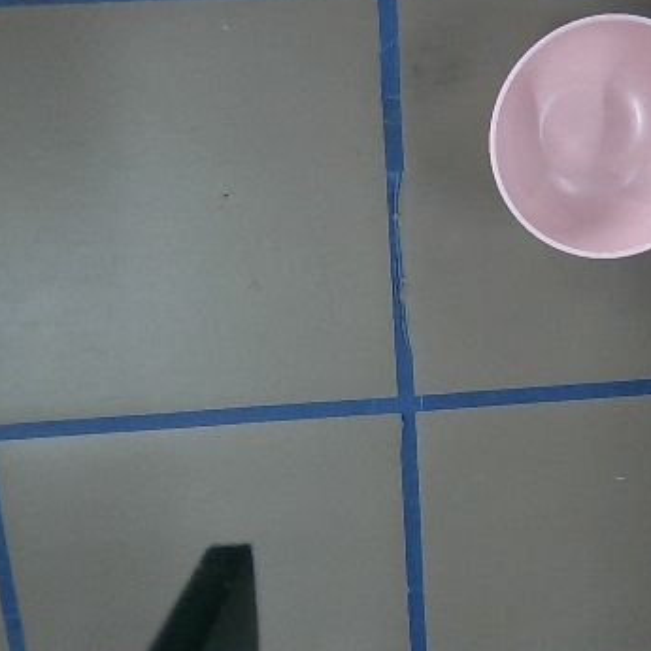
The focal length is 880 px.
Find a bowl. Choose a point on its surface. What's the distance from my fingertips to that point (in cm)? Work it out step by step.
Where the fingertips would meet: at (516, 561), depth ≈ 16.0 cm
Bowl: at (608, 129), depth ≈ 47.7 cm
Ahead = object depth − fingertip depth = 47.7 − 16.0 = 31.7 cm
Right of the fingertips ≈ 7.4 cm
Down from the fingertips ≈ -12.2 cm
Straight-line distance = √(ahead² + right² + down²) = √(31.7² + 7.4² + (-12.2)²) = 34.8 cm
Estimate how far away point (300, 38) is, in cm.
45.6
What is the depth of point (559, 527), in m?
0.534
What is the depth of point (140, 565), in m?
0.519
